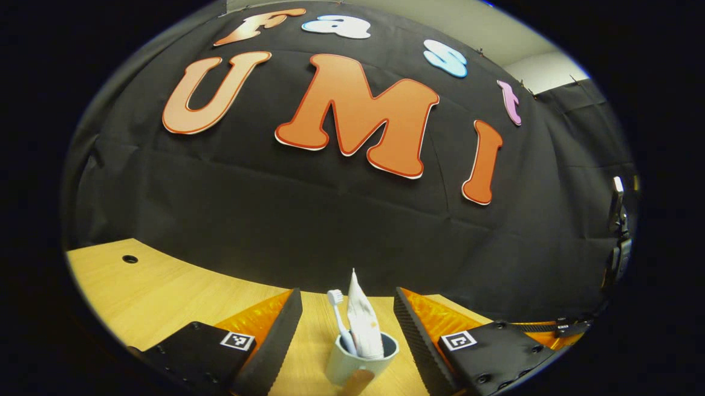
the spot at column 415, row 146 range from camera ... 452 mm
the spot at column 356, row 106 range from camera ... 411 mm
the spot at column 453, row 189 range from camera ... 487 mm
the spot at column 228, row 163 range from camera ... 376 mm
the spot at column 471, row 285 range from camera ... 536 mm
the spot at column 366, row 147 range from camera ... 434 mm
